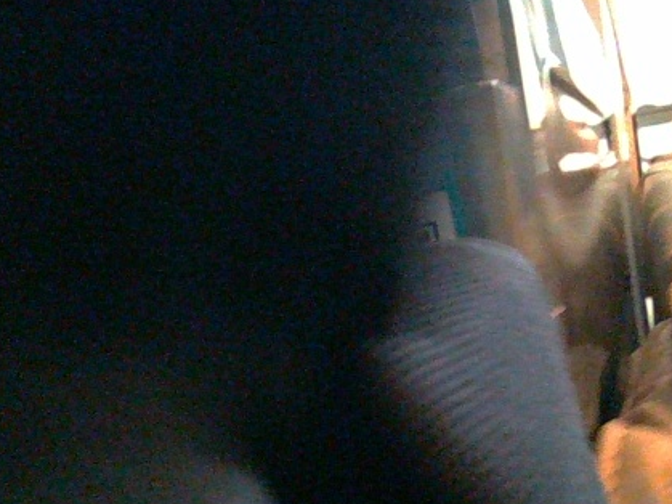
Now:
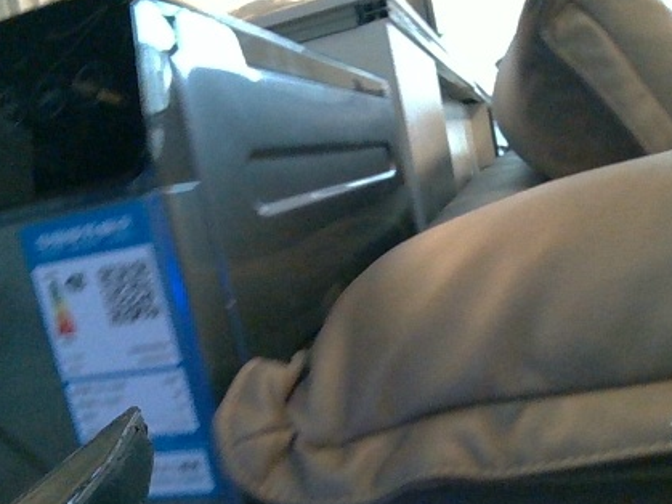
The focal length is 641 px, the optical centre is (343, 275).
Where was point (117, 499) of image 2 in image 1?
on the gripper
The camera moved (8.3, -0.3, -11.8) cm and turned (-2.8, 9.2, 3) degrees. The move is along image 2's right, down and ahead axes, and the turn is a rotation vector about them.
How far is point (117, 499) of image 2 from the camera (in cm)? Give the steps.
In image 1: it moves with the camera, so can't triangulate
Depth ≈ 8.7 cm
